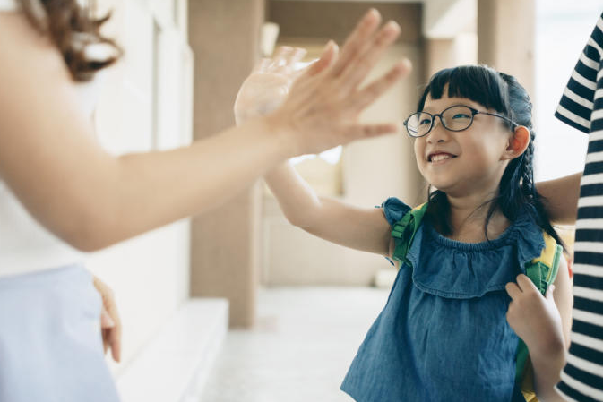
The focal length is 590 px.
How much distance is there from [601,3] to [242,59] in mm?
3963

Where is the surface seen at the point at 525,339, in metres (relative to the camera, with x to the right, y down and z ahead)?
(0.36, 0.23, 0.95)

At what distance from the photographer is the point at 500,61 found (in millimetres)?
4485

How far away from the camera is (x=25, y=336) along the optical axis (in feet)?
2.00

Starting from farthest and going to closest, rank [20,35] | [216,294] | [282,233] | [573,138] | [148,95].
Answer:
[282,233] → [573,138] → [216,294] → [148,95] → [20,35]

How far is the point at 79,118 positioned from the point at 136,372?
2.36 metres

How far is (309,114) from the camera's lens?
609 millimetres

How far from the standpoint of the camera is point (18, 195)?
0.53 metres

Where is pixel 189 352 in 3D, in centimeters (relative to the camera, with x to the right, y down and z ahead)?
(-58, 78, 312)

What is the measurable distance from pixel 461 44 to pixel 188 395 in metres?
5.51

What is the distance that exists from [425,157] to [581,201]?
37cm

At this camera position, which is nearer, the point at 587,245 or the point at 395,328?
the point at 587,245

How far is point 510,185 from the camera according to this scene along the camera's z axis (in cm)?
116

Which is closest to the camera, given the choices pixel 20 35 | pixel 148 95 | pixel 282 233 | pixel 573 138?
pixel 20 35

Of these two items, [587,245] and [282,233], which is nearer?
[587,245]

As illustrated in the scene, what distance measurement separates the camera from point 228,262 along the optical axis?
15.4ft

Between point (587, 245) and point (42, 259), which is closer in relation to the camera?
point (42, 259)

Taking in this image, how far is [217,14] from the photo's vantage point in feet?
14.9

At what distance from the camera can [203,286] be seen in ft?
15.5

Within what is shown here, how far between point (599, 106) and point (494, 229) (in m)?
0.38

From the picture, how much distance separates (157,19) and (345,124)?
3.24 meters

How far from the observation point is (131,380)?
2573 mm

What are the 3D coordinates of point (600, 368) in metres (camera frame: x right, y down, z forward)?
(0.38, 0.21, 0.73)
